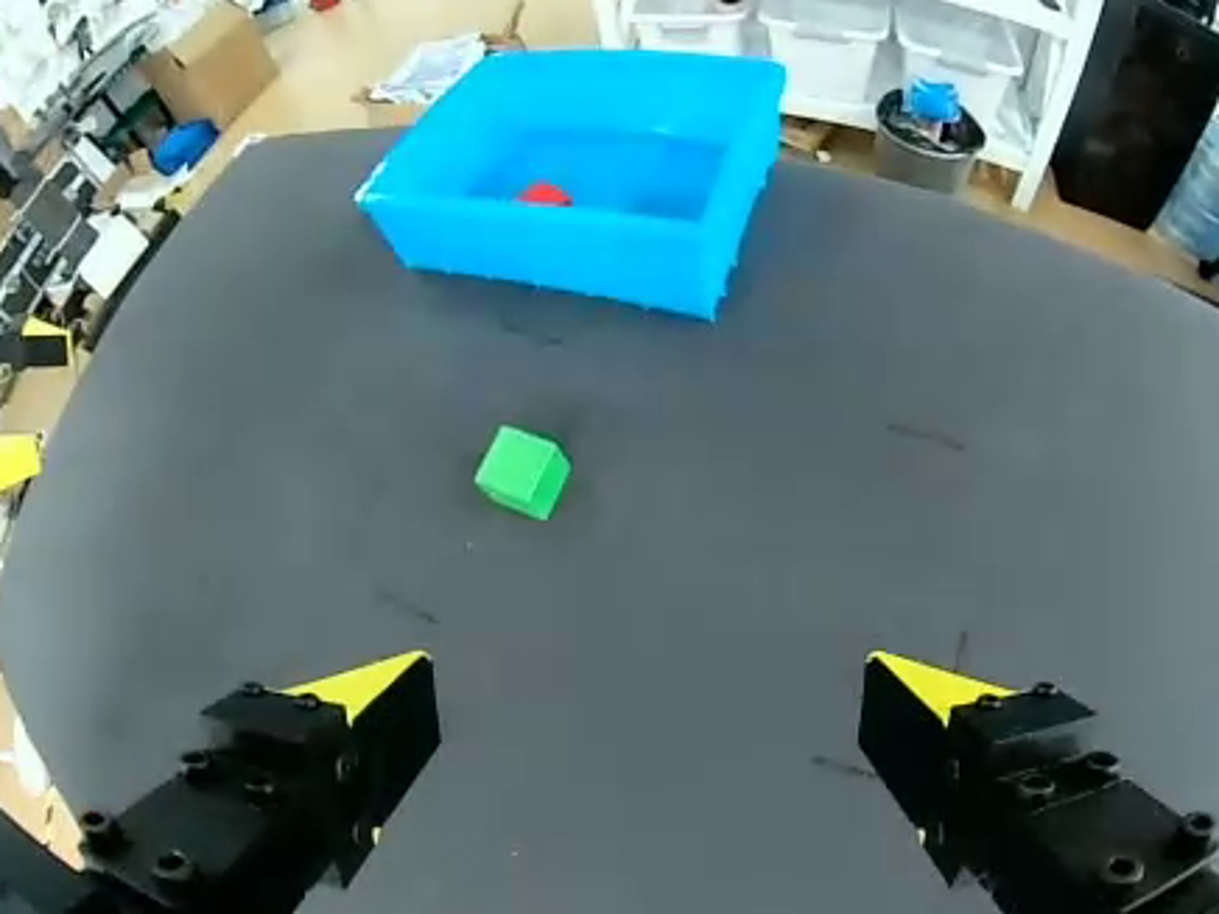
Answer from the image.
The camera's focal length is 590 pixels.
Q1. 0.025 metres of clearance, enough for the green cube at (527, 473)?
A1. no

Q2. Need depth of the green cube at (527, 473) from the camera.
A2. The depth is 255 millimetres.

